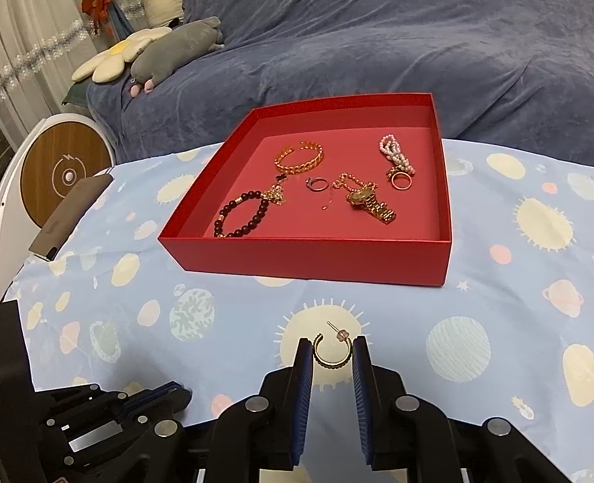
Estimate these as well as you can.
The blue-grey blanket located at (429, 47) — depth?

594 millimeters.

How far does the point at (338, 442) sit from the gold watch located at (372, 204)?

196 millimeters.

From where the camera sits, does the gold watch located at (372, 204) lie nearer than the point at (504, 110)? (Y/N)

Y.

What is the direct line distance between the red box located at (301, 259) and the blue-grey blanket located at (429, 47)?

705 millimeters.

What's the depth to the red box located at (301, 259)?

219 millimeters.

In this picture, how far from the camera is the point at (557, 172)?

243 millimeters.

How far away from the viewer does the point at (425, 210) sit?

250 millimeters.

Distance from camera: which is greater, the point at (338, 442) or the point at (210, 87)?

The point at (210, 87).

